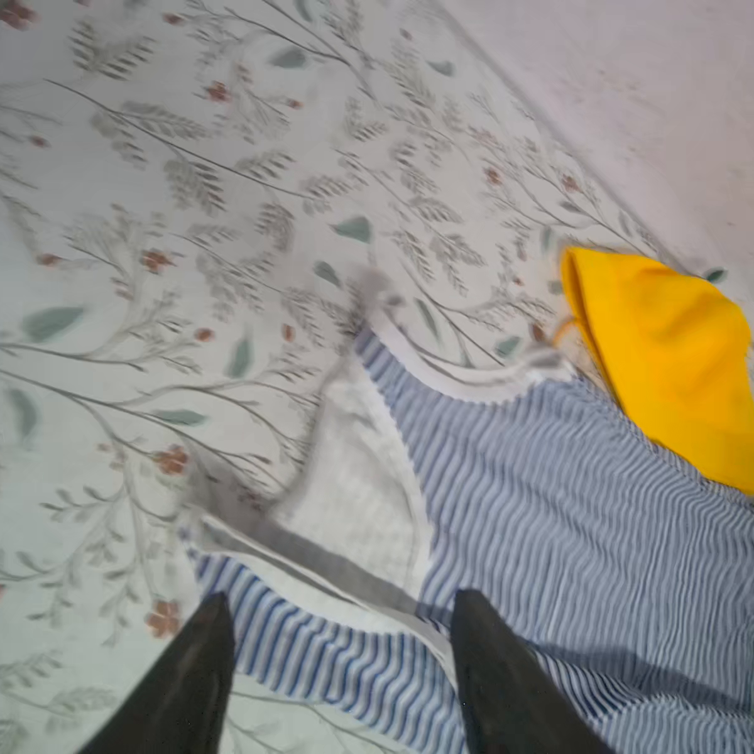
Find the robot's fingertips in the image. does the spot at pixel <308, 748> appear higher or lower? lower
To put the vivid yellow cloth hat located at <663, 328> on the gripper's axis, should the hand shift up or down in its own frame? down
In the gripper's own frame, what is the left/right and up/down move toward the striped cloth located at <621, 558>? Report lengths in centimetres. right: 23.0 centimetres, then down: 20.1 centimetres
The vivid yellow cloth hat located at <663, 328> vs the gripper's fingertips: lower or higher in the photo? higher
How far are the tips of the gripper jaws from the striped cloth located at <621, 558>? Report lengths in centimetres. ~35.9 centimetres
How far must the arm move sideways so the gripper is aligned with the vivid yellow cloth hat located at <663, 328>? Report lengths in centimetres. right: 28.4 centimetres
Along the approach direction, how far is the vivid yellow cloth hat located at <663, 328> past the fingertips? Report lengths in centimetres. ~29.0 centimetres
